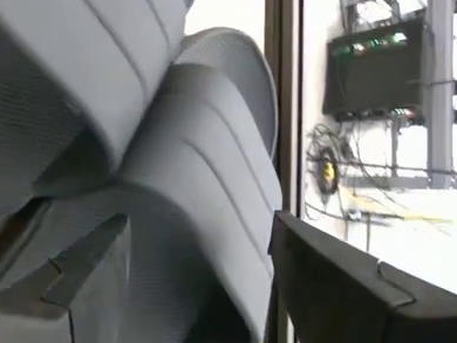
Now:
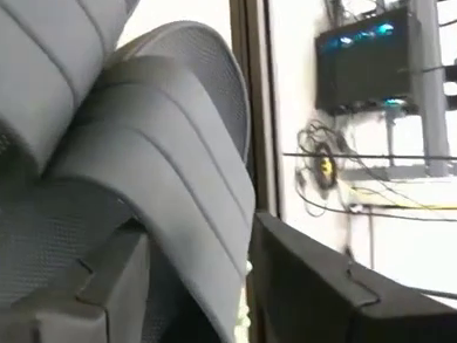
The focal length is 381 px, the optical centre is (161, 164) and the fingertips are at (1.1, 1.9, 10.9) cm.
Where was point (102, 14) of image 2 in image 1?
[168, 19]
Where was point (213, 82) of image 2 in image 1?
[248, 89]
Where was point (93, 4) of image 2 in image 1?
[161, 9]
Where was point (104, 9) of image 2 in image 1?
[170, 15]
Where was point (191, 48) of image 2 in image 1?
[229, 56]
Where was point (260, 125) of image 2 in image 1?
[287, 130]
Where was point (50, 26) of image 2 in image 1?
[129, 29]
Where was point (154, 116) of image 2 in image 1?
[199, 125]
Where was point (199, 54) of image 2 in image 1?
[236, 62]
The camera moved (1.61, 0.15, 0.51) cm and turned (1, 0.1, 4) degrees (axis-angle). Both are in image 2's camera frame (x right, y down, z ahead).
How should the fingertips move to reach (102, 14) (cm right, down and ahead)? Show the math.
Match in image 1: (168, 19)
Lens distortion: small
Without the rotation = (168, 19) rotated by (-1, -0.1, -4) degrees = (157, 26)
Parallax in x = 157 − 102 = 55 px
Pixels from centre = 157 − 161 = -4 px
Depth = (focal length × move right − pixels from centre × move ahead) ÷ parallax = (381 × 1.61 − (-4) × 0.51) ÷ 55 = (613.41 − (-2.04)) ÷ 55 = 615.45 ÷ 55 = 11.2 cm
Right of the camera = (x − centre x) × depth ÷ focal length = (102 − 161) × 11.2 ÷ 381 = -1.7 cm
Down from the camera = (y − centre y) × depth ÷ focal length = (14 − 164) × 11.2 ÷ 381 = -4.4 cm
Offset = (right, down, depth) − fingertips = (-1.7, -4.4, 11.2) − (1.1, 1.9, 10.9) = (-2.8, -6.3, 0.3) cm
Between the fingers? no
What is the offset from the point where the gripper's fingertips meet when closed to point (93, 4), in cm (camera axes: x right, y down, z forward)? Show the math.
Match in image 1: (161, 9)
Lens distortion: small
Without the rotation = (161, 9) rotated by (-1, -0.1, -4) degrees = (150, 17)
Parallax in x = 150 − 93 = 57 px
Pixels from centre = 150 − 161 = -11 px
Depth = (focal length × move right − pixels from centre × move ahead) ÷ parallax = (381 × 1.61 − (-11) × 0.51) ÷ 57 = (613.41 − (-5.61)) ÷ 57 = 619.02 ÷ 57 = 10.9 cm
Right of the camera = (x − centre x) × depth ÷ focal length = (93 − 161) × 10.9 ÷ 381 = -1.9 cm
Down from the camera = (y − centre y) × depth ÷ focal length = (4 − 164) × 10.9 ÷ 381 = -4.6 cm
Offset = (right, down, depth) − fingertips = (-1.9, -4.6, 10.9) − (1.1, 1.9, 10.9) = (-3.0, -6.5, 0.0) cm
Between the fingers? no
